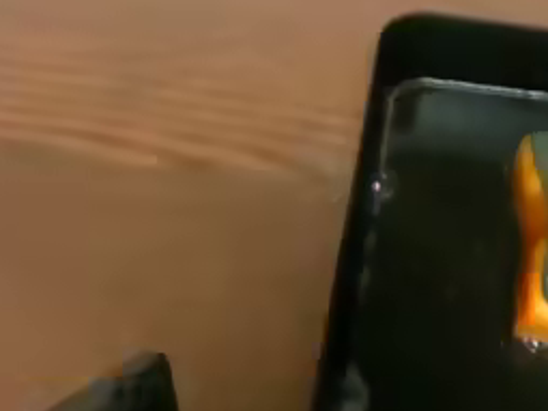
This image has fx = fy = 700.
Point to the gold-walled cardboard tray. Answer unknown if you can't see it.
unknown

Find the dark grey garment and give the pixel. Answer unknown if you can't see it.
unknown

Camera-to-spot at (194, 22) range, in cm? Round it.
Around 39 centimeters

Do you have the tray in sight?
Yes

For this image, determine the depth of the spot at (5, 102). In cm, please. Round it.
Around 35 centimeters

